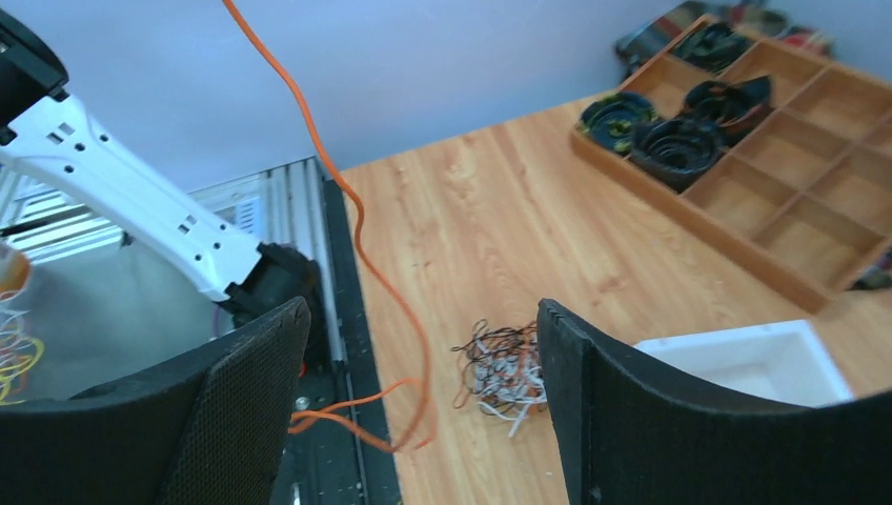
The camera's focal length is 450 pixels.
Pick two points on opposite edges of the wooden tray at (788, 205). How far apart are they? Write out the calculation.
Real size ≈ 27.0 cm
Opposite edges: (698, 237), (821, 57)
Size in the image = √((821 − 698)² + (237 − 57)²) = 218 px
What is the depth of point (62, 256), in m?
0.691
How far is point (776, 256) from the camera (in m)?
0.499
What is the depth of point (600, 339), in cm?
10.4
